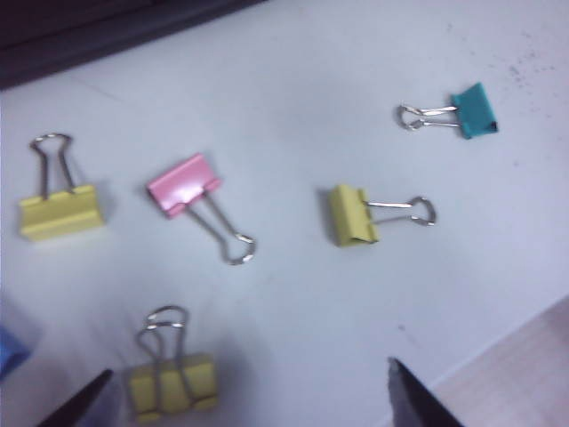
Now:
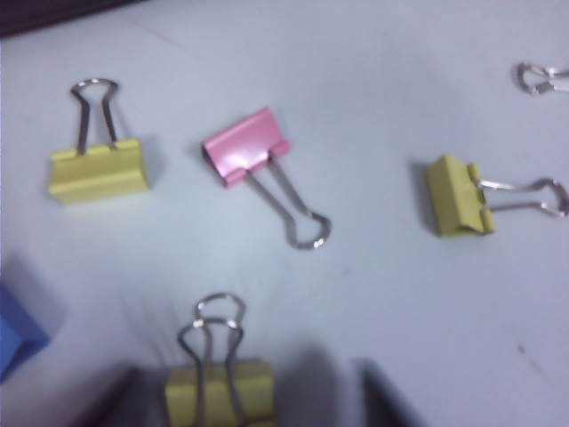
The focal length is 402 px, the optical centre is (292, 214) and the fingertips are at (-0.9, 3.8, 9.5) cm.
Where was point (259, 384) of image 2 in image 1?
[202, 369]
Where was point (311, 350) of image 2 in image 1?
[243, 343]
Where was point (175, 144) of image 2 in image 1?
[123, 186]
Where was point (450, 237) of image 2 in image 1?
[347, 246]
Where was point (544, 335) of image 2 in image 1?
[418, 317]
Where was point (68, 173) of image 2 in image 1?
[36, 216]
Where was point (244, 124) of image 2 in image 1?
[181, 168]
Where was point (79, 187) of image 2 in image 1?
[46, 227]
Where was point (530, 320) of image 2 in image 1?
[407, 306]
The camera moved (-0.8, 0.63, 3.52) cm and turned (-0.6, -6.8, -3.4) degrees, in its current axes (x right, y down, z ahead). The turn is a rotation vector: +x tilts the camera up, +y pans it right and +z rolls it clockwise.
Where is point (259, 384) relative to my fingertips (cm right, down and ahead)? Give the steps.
Same point in image 1: (202, 369)
Lens distortion: small
Corrected for the turn = (202, 369) rotated by (0.6, 6.8, 3.4) degrees = (243, 357)
Shift in y = 357 - 384 = -27 px
Pixels from centre = 357 - 214 = 143 px
Depth = (focal length * move down - pixels from centre * move ahead) / shift = (402 * 0.63 - 143 * 3.52) / (-27) = (253.26 - 503.36) / (-27) = -250.1 / (-27) = 9.3 cm
Right of the camera = (x - centre x) * depth / focal length = (259 - 292) * 9.3 / 402 = -0.8 cm
Down from the camera = (y - centre y) * depth / focal length = (384 - 214) * 9.3 / 402 = 3.9 cm
Offset = (right, down, depth) - fingertips = (-0.8, 3.9, 9.3) - (-0.9, 3.8, 9.5) = (0.1, 0.1, -0.2) cm
Would the fingertips close on that exact spot? yes
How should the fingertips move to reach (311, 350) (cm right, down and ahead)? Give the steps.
Same point in image 1: (243, 343)
Lens distortion: small
Corrected for the turn = (243, 343) rotated by (0.6, 6.8, 3.4) degrees = (284, 336)
Shift in x = 284 - 311 = -27 px
Pixels from centre = 284 - 292 = -8 px
Depth = (focal length * move right - pixels from centre * move ahead) / shift = (402 * (-0.8) - (-8) * 3.52) / (-27) = (-321.6 - (-28.16)) / (-27) = -293.44 / (-27) = 10.9 cm
Right of the camera = (x - centre x) * depth / focal length = (311 - 292) * 10.9 / 402 = 0.5 cm
Down from the camera = (y - centre y) * depth / focal length = (350 - 214) * 10.9 / 402 = 3.7 cm
Offset = (right, down, depth) - fingertips = (0.5, 3.7, 10.9) - (-0.9, 3.8, 9.5) = (1.4, -0.1, 1.4) cm
Would the fingertips close on that exact spot? maybe
